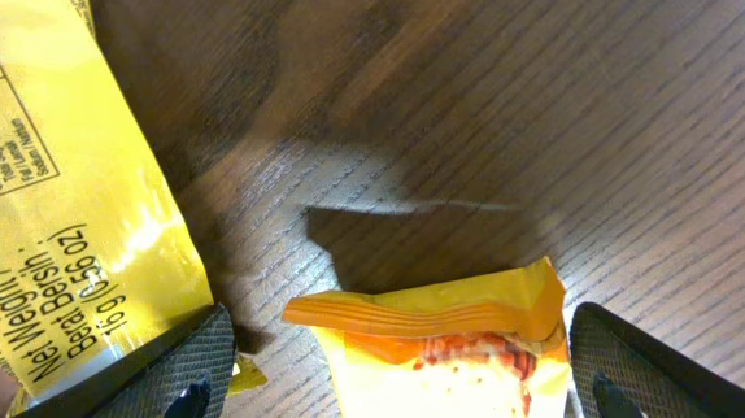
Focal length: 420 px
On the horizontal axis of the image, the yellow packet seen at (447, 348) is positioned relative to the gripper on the right.
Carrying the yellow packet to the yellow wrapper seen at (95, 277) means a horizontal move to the left in the frame.
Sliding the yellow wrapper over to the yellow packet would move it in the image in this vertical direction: down.
